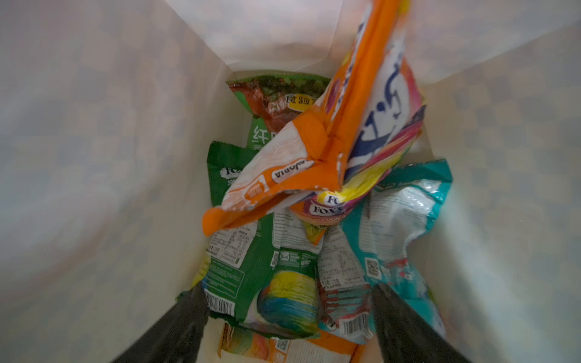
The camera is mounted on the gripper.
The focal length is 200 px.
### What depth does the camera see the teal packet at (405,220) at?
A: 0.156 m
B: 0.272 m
A

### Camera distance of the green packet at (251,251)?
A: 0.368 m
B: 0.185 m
B

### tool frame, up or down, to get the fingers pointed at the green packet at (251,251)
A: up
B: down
B

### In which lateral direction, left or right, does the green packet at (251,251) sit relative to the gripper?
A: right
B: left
B

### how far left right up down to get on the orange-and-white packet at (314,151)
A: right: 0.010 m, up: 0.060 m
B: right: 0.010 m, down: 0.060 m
A

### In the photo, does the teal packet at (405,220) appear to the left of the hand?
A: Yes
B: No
B

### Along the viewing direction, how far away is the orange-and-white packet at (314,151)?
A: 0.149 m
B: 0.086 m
B

